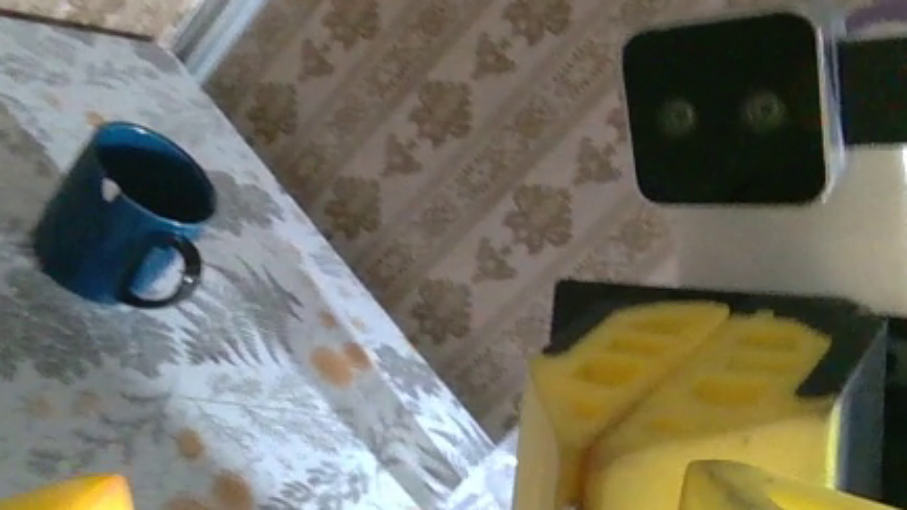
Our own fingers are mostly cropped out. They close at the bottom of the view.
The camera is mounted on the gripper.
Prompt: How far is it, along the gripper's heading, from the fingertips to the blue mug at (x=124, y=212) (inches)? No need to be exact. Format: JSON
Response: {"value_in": 14}

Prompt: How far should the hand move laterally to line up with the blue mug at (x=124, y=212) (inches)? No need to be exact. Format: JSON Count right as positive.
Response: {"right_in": -6}

